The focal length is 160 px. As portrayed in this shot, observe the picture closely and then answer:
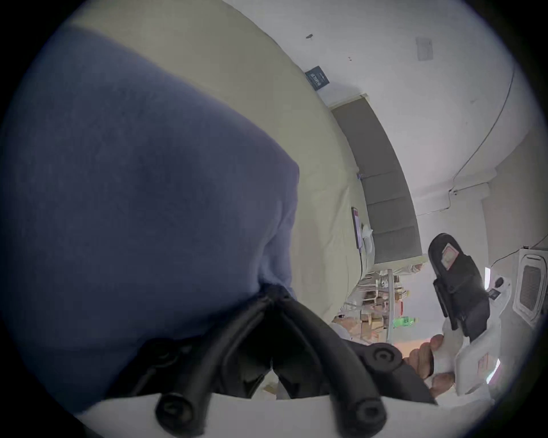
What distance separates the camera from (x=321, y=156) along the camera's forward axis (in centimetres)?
36.5

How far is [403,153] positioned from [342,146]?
3.435 feet

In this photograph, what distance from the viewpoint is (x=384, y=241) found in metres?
0.730

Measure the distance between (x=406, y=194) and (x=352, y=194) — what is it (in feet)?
1.357

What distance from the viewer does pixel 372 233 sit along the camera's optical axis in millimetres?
767

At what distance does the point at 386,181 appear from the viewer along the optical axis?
2.464ft

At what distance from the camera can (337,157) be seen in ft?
1.739

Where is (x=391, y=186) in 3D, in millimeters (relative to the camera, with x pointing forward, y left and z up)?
(732, -650, 185)

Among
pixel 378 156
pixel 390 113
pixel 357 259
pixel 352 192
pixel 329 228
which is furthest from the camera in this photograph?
pixel 390 113

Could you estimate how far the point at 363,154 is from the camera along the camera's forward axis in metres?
0.831

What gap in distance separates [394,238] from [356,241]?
0.384m

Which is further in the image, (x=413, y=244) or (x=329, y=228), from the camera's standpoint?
(x=413, y=244)

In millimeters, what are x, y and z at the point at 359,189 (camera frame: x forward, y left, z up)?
(748, -437, 157)

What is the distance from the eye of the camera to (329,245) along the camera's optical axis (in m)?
0.311

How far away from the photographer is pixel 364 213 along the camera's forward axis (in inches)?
28.17

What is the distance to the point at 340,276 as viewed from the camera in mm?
339

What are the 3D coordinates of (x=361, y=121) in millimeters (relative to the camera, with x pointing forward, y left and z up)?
(846, -580, 658)

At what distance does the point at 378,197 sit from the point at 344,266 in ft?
2.012

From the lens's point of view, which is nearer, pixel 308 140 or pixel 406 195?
pixel 308 140

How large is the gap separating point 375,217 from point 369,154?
1.239 feet

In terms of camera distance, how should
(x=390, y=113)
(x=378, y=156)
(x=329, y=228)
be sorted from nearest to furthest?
(x=329, y=228)
(x=378, y=156)
(x=390, y=113)

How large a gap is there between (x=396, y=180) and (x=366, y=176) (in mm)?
180

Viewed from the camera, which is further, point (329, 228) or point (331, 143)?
point (331, 143)
